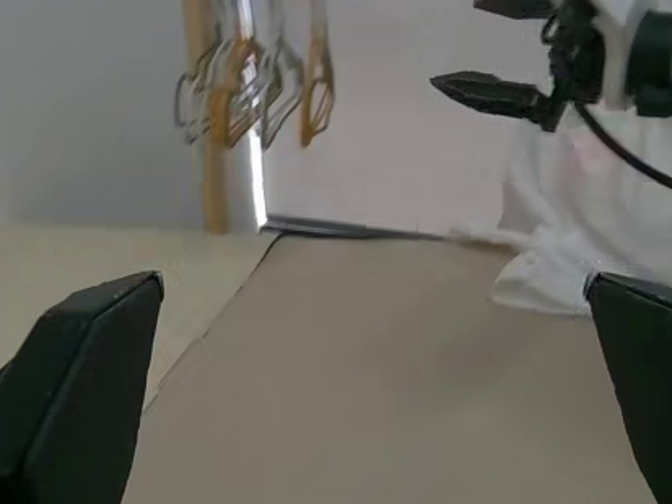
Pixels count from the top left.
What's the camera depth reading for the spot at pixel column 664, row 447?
8.5 cm.
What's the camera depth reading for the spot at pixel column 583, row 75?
37.9 cm.
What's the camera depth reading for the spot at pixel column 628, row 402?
9.5 cm.
